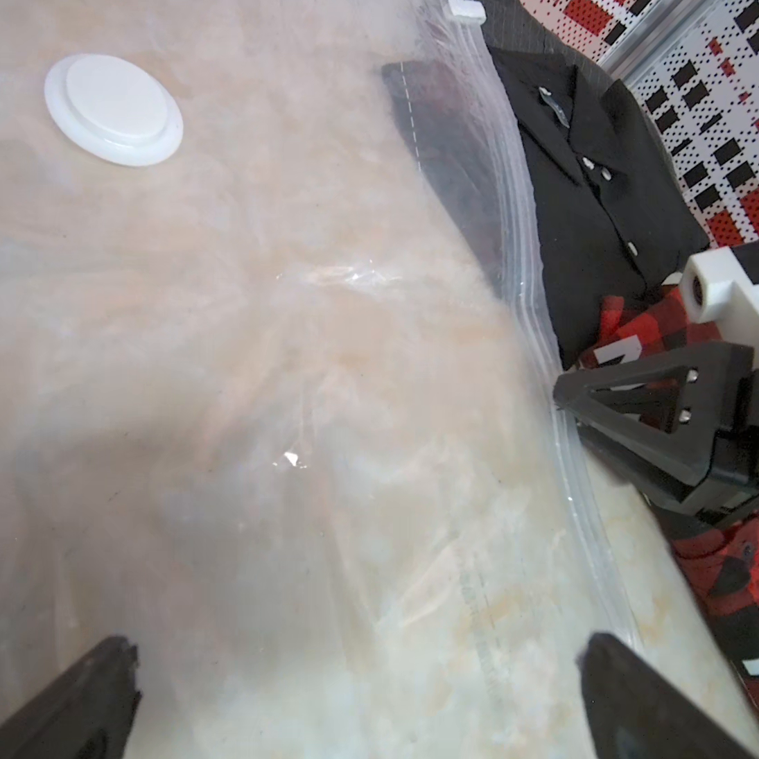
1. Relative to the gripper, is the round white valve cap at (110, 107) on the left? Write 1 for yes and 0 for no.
1
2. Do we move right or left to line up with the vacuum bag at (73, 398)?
left
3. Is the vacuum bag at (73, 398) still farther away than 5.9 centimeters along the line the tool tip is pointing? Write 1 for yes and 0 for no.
1
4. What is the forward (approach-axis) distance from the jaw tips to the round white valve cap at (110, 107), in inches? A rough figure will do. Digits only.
7
